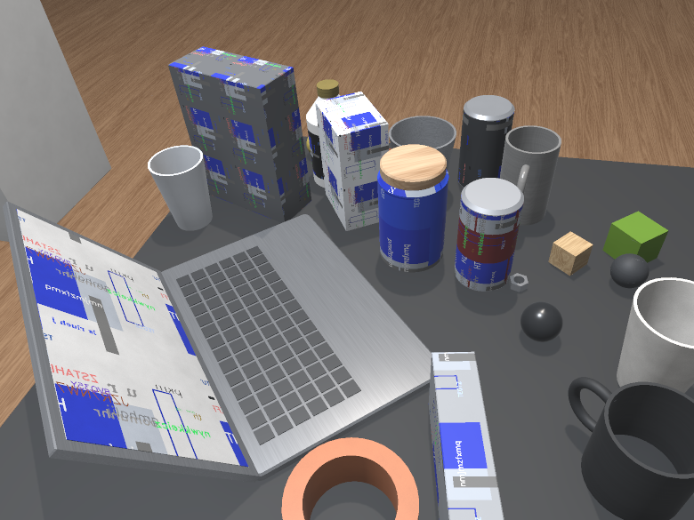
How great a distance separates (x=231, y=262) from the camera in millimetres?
704

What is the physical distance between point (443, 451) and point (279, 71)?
1.542 ft

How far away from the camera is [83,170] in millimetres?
1996

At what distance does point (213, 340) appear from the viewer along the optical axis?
2.009 ft

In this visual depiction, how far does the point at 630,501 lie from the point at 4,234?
1960mm

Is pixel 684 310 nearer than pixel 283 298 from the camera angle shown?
Yes

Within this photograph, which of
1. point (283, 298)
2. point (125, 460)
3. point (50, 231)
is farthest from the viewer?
point (283, 298)

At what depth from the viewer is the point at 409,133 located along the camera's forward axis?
784mm

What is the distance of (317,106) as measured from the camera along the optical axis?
0.71 m

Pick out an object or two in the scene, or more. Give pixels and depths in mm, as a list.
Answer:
- ball (629, 270): 620 mm
- can (488, 233): 591 mm
- box (351, 156): 678 mm
- mug (650, 438): 498 mm

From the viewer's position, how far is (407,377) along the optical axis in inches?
22.11

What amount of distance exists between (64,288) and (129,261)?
0.499 ft

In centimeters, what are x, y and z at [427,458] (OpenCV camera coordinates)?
(7.4, 18.3, 51.0)

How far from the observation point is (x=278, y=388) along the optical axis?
0.56 m

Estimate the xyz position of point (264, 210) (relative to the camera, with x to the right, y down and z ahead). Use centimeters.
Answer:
(-11.6, -7.0, 78.1)

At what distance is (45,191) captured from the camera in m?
1.84

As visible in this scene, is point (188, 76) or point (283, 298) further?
point (188, 76)

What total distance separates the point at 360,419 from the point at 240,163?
387 millimetres
